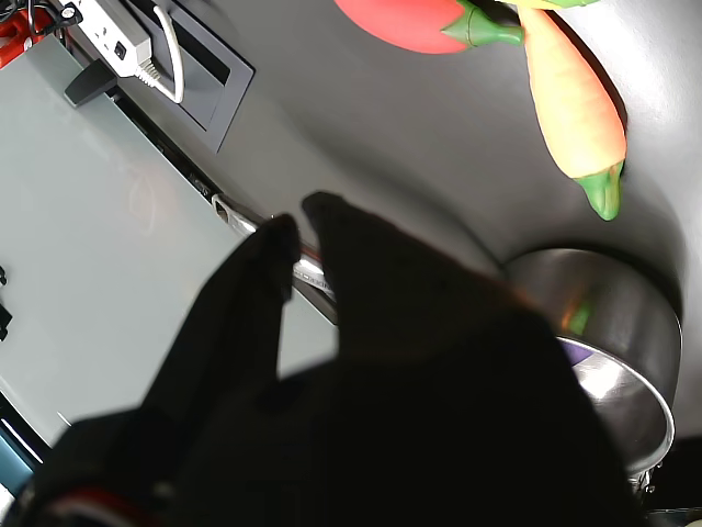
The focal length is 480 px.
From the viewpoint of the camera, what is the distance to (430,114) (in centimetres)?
32.8

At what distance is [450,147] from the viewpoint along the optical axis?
1.105 ft

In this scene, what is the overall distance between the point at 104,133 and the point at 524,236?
531 millimetres

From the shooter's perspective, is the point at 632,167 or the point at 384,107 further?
the point at 384,107

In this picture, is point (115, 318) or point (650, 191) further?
point (115, 318)

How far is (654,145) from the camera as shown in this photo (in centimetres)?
22.9

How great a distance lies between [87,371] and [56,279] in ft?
0.383

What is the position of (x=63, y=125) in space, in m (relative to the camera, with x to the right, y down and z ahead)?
(-0.377, -0.192, 0.525)

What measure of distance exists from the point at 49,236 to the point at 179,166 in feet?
0.655

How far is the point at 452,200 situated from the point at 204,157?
328mm

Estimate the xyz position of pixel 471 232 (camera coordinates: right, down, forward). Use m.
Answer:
(0.109, -0.029, 0.384)

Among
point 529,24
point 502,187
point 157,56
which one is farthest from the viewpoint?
point 157,56

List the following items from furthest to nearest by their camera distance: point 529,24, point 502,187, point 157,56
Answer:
point 157,56 → point 502,187 → point 529,24

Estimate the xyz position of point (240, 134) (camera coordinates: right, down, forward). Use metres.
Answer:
(-0.105, -0.141, 0.481)

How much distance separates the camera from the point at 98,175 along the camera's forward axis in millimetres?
539

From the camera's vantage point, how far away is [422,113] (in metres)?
0.330

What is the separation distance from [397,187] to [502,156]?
4.35 inches

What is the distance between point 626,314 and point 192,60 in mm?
453

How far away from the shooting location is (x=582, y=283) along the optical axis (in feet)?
0.926

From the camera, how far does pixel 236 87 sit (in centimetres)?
42.7

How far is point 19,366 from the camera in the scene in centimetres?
43.2

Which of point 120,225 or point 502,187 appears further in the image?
point 120,225

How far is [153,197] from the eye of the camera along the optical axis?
1.874 feet
